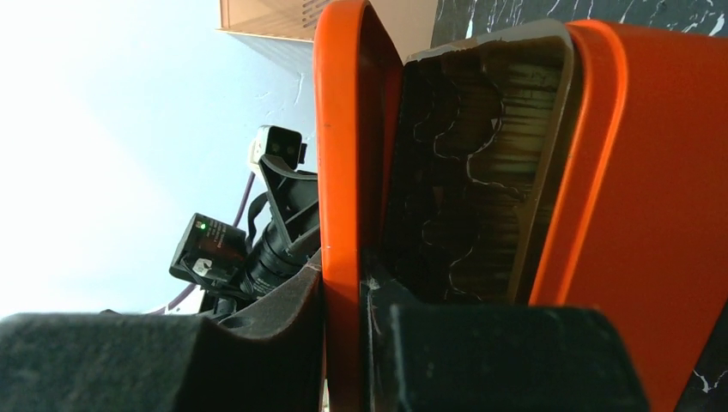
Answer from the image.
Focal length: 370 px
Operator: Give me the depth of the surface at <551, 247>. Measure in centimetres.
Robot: Approx. 8.8 centimetres.
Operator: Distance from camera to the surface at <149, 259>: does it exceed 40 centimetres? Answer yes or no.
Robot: Yes.
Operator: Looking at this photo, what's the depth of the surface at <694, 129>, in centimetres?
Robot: Approx. 8.1 centimetres.
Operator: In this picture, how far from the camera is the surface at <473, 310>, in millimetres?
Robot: Approx. 34 millimetres.
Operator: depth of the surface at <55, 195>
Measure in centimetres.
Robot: Approx. 70.9 centimetres.
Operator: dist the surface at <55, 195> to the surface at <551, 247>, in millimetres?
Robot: Approx. 893 millimetres.
